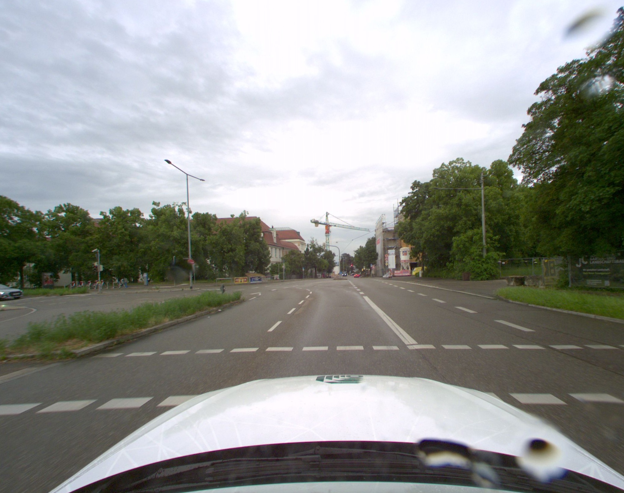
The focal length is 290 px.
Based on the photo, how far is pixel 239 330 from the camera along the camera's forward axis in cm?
769

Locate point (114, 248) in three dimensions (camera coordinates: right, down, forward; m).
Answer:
(-35.30, 0.50, 55.39)

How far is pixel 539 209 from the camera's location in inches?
582

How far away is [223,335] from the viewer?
24.0 ft

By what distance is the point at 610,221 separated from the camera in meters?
11.7

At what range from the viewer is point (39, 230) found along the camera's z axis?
4562 cm

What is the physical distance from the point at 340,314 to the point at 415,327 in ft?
9.74

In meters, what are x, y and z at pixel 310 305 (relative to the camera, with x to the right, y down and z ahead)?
(-0.01, 2.54, 12.29)

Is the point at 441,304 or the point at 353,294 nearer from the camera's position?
the point at 441,304

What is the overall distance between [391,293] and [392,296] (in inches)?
73.0

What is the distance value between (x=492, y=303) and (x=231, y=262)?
45073 mm

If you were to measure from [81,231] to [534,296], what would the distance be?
6150 centimetres

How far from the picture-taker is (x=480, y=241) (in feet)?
93.0

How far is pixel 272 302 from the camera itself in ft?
48.3

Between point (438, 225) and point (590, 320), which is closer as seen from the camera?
point (590, 320)

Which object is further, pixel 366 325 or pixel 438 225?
pixel 438 225

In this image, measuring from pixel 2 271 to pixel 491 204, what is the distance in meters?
72.6

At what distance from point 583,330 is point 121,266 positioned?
176 feet

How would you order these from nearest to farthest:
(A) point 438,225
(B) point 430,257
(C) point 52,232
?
(A) point 438,225, (B) point 430,257, (C) point 52,232

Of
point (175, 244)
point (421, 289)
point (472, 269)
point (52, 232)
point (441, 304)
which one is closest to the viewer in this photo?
point (441, 304)

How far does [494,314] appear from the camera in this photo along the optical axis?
29.0 feet

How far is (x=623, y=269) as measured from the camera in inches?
472

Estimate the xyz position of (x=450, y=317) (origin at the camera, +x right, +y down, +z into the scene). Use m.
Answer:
(4.23, 2.14, 8.32)
